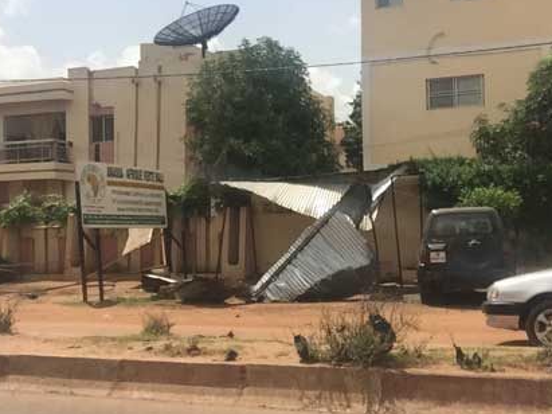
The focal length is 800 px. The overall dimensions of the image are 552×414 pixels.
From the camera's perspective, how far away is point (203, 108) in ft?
96.5

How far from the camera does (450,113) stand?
2648 centimetres

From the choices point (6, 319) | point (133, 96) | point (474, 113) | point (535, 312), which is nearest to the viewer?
point (535, 312)

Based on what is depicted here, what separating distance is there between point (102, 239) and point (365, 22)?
11.8 metres

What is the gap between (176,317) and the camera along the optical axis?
1408 cm

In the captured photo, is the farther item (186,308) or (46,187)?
(46,187)

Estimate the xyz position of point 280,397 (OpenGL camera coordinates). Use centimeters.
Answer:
(4, -170, -711)

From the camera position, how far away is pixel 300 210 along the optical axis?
17.2 meters

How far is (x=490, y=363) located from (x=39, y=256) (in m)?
19.5

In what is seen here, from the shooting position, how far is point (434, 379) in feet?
21.8

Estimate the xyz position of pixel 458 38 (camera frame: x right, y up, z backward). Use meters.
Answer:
(6.12, 5.64, -26.64)

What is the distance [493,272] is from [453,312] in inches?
45.7

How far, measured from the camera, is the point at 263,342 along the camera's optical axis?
933 centimetres

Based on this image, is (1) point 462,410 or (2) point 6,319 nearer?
(1) point 462,410

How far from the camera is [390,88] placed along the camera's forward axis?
2743 centimetres

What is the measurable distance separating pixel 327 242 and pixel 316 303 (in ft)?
4.76

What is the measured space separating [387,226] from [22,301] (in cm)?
948

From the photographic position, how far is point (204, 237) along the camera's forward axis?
22483 mm

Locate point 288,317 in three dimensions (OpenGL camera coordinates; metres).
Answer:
(0.21, -1.90, -13.61)

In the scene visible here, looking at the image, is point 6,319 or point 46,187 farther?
point 46,187

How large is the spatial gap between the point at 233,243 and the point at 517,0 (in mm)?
12647

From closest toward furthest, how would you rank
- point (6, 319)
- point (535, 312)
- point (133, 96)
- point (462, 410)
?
point (462, 410)
point (535, 312)
point (6, 319)
point (133, 96)

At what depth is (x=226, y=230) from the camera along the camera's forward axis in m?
22.1
